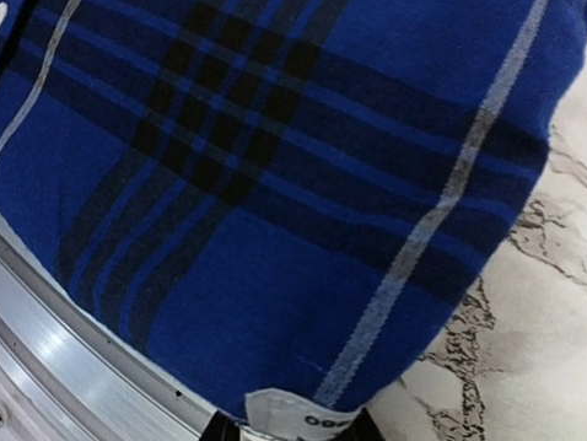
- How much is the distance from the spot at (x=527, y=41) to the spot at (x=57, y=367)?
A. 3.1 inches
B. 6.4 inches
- B
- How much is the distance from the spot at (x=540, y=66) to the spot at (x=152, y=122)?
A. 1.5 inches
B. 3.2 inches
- B
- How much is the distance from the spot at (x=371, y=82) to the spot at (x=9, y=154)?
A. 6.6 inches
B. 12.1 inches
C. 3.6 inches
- C
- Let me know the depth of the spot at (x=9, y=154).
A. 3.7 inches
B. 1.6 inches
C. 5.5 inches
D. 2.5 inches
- A
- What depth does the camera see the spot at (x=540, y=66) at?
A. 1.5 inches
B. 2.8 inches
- B
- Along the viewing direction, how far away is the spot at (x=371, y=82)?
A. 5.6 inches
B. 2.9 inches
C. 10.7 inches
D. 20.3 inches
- B
